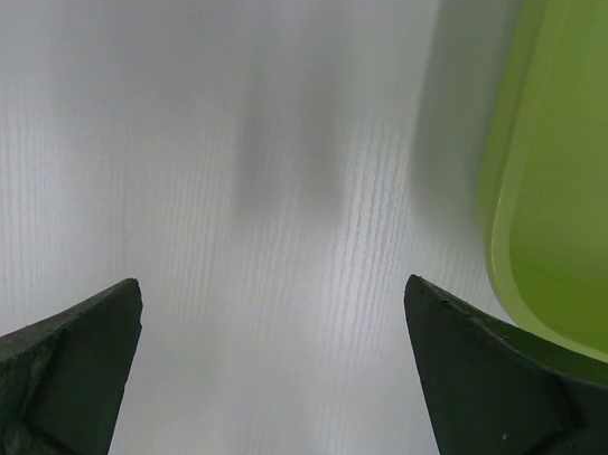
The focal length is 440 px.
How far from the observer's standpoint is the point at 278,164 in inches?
9.96

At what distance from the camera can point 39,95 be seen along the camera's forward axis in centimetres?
23.8

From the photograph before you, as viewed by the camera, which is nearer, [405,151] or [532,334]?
[532,334]

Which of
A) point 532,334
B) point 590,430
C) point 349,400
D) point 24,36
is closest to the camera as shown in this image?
point 590,430

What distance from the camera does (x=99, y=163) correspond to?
24.8 centimetres

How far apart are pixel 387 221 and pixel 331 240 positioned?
3.5 cm

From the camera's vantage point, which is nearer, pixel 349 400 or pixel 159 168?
pixel 159 168

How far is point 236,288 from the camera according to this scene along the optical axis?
0.889 feet

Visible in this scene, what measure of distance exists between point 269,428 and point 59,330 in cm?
23.6

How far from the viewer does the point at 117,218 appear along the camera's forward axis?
0.257 metres

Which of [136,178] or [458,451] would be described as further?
[136,178]

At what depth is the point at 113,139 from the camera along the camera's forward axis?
245 millimetres

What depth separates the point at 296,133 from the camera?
0.249 meters

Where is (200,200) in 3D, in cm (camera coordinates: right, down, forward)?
(-6.1, -1.6, 25.6)

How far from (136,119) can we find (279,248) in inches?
4.38

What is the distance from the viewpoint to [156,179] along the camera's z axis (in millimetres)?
252

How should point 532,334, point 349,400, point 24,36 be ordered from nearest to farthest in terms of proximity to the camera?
point 532,334
point 24,36
point 349,400

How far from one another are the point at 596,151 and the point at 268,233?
19.4 centimetres

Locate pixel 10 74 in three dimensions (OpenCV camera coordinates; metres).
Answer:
(-0.163, -0.085, 0.234)

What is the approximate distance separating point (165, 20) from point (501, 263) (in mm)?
207

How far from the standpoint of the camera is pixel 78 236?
0.259 metres

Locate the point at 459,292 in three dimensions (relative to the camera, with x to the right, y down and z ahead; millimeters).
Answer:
(97, 41, 278)

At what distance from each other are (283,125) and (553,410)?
0.667ft
